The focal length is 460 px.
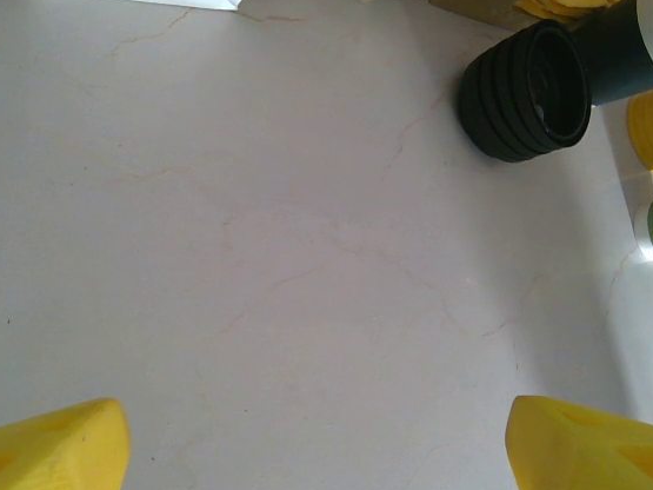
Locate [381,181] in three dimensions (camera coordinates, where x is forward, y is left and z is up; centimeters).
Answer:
(31.6, -3.7, 4.3)

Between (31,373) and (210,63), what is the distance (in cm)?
18.4

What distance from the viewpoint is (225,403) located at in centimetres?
23.7

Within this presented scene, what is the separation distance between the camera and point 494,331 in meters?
0.35

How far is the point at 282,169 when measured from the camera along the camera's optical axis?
0.28 meters

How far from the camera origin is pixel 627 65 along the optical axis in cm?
36.6

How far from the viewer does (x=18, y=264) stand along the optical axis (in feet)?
0.65

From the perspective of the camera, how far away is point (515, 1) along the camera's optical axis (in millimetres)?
374

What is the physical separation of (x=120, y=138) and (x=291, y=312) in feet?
0.43

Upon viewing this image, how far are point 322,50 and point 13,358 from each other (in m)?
0.25

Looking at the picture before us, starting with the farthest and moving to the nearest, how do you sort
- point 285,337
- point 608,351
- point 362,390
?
point 608,351, point 362,390, point 285,337

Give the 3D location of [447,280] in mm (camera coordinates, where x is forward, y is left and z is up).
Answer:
(334, -86, -26)

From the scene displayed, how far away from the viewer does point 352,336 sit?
28.4 cm

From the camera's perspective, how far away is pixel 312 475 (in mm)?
256

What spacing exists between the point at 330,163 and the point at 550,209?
0.749ft

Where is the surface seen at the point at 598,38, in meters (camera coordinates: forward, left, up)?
(0.377, -0.217, 0.165)

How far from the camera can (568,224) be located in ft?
1.39

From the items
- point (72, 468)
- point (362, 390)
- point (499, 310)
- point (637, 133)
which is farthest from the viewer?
point (637, 133)

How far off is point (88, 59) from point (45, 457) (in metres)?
0.22

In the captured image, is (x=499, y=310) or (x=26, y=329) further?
(x=499, y=310)

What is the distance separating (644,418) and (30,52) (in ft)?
1.83

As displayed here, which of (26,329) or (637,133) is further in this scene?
(637,133)

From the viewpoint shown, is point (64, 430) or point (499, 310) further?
point (499, 310)
